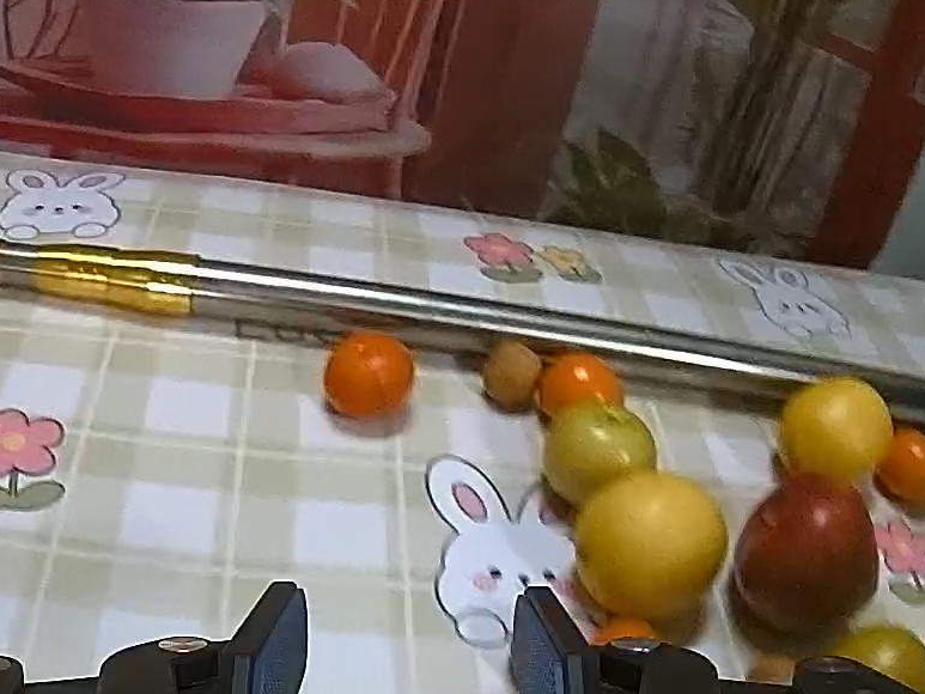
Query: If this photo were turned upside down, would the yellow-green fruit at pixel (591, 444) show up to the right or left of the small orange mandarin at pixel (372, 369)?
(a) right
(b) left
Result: b
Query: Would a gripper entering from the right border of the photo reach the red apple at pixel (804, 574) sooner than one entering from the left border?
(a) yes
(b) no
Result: a
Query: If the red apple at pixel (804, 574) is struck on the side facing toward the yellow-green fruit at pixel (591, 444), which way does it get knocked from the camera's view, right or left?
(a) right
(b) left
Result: a
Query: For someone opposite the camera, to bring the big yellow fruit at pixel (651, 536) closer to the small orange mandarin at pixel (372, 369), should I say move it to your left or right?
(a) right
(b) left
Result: a
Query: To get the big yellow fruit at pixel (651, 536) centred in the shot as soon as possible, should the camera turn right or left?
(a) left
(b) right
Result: b
